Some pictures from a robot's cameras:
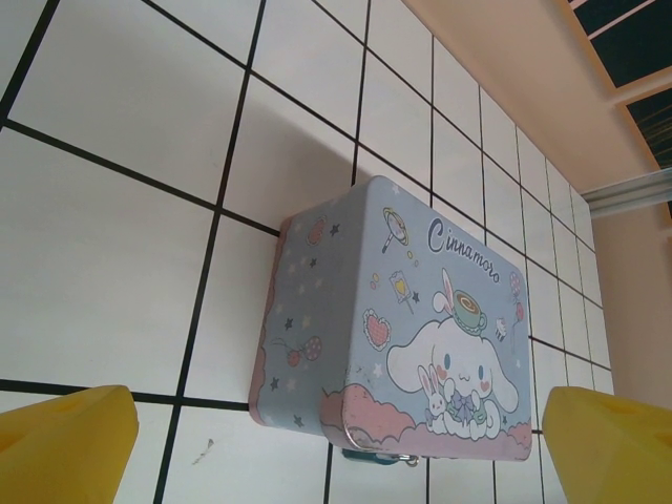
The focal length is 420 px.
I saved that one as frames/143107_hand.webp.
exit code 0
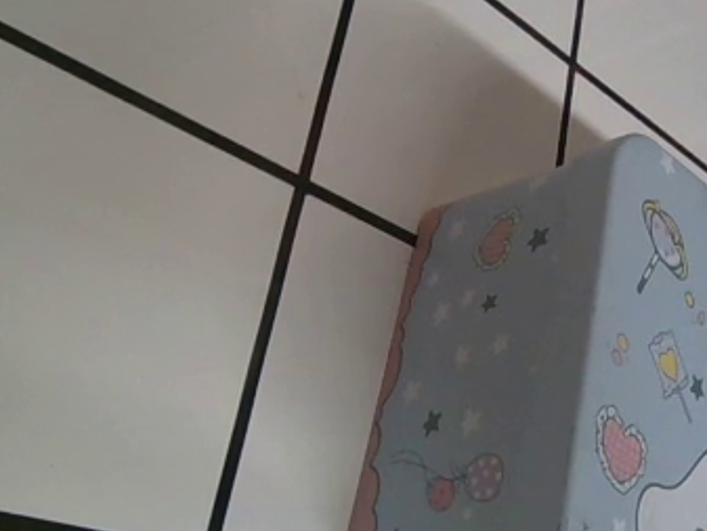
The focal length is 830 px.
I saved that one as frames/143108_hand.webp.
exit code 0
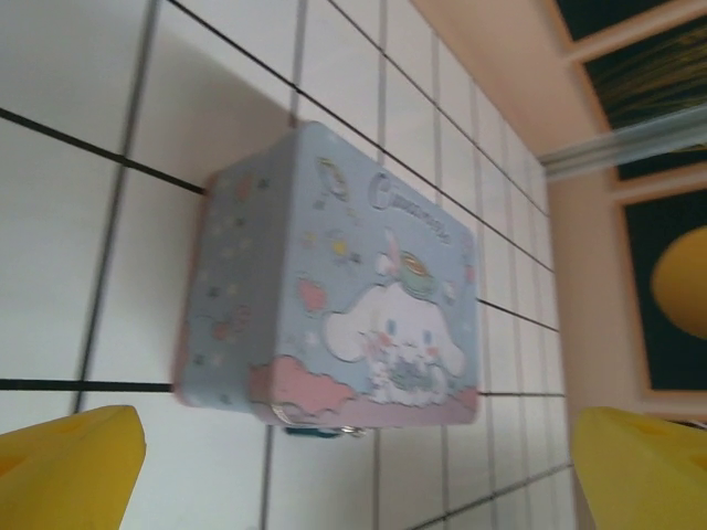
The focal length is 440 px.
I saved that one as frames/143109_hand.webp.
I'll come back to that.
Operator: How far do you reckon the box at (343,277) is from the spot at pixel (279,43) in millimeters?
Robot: 191 millimeters.
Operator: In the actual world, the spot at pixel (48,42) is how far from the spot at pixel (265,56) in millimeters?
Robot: 130 millimeters.
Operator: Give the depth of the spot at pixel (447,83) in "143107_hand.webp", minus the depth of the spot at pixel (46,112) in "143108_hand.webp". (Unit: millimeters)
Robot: 263 millimeters.
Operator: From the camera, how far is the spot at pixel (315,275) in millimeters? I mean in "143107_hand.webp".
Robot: 212 millimeters.
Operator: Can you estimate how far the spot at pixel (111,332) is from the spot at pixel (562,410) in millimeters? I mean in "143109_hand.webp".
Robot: 674 millimeters.
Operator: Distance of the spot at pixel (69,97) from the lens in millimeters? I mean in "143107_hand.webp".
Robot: 187 millimeters.
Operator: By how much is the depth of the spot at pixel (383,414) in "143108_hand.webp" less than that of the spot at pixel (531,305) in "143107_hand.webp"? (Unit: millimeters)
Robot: 264 millimeters.
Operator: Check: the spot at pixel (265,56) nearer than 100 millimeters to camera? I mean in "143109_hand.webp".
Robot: Nope.
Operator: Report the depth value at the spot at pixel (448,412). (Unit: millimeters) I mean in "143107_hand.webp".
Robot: 211 millimeters.
